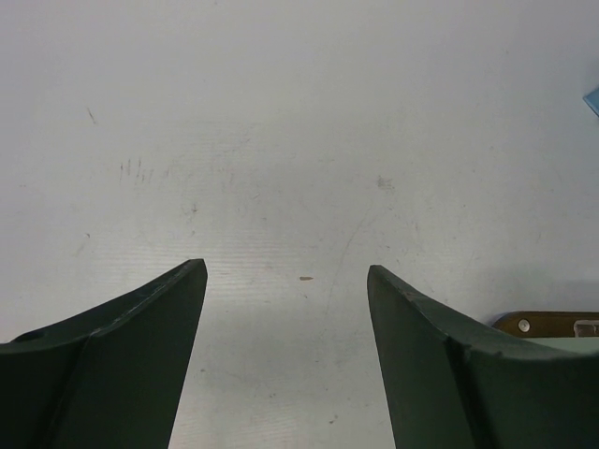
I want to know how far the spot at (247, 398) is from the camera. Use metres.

Approx. 0.324 m

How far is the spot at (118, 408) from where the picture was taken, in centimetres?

Approx. 8.1 cm

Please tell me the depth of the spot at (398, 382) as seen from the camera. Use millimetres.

Approx. 103 mm

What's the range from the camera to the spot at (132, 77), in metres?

Approx. 0.362 m

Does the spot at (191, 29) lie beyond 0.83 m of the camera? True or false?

False

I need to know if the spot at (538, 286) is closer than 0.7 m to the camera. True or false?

True

